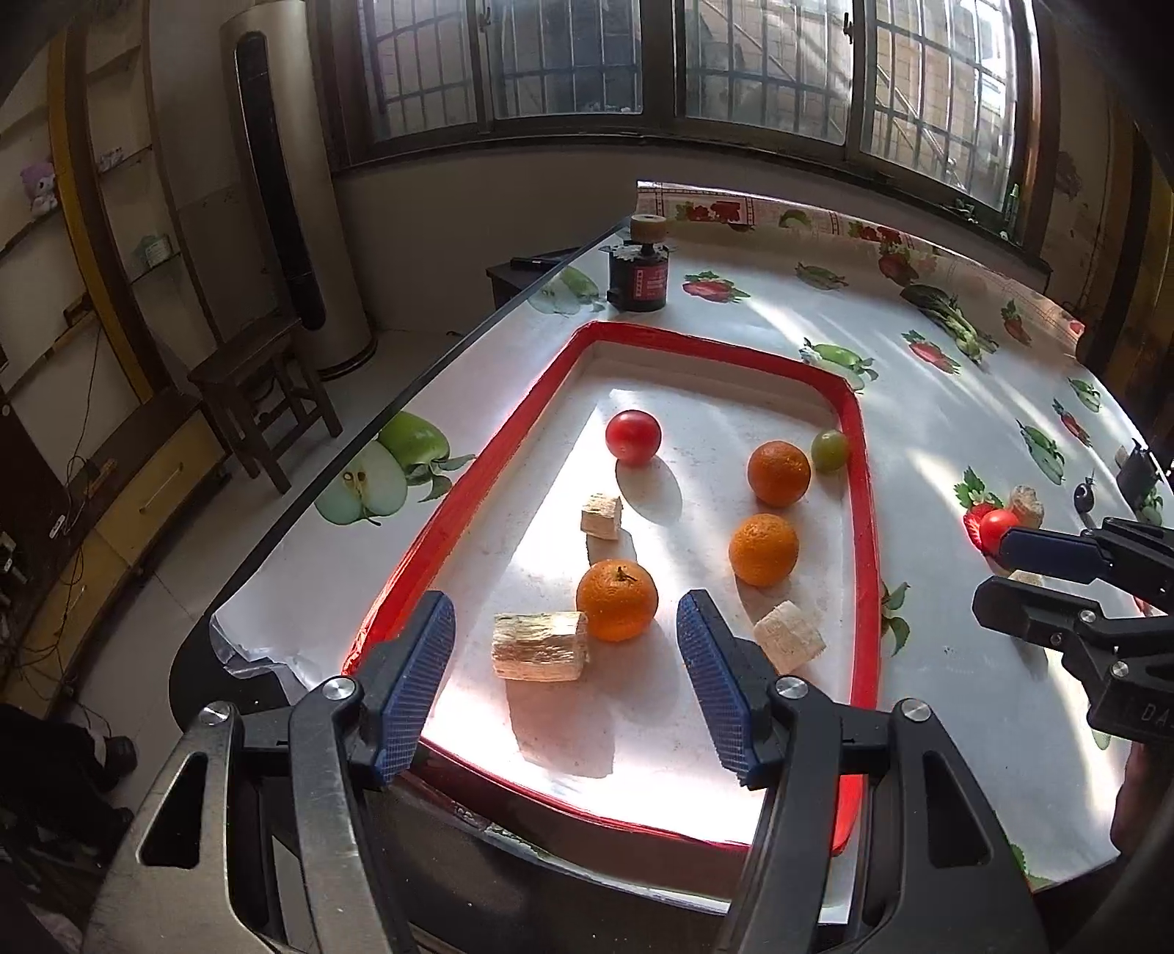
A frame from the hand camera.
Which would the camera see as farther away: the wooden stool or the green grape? the wooden stool
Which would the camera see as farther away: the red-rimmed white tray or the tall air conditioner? the tall air conditioner
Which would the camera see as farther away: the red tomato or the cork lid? the cork lid
